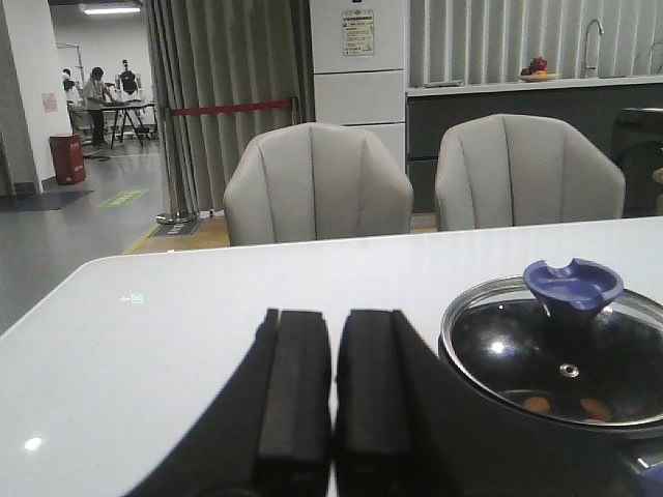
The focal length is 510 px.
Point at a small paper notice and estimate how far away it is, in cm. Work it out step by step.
Position in the image: (357, 23)
Edges: (342, 32), (374, 32)
Span in the image = 374 - 342 = 32 px
Actual span ~ 19.1 cm
Depth = focal length * actual span / span in the image = 510 * 19.1 / 32 = 304.4 cm
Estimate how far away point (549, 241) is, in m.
0.838
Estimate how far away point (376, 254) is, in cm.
81.9
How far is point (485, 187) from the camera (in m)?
1.352
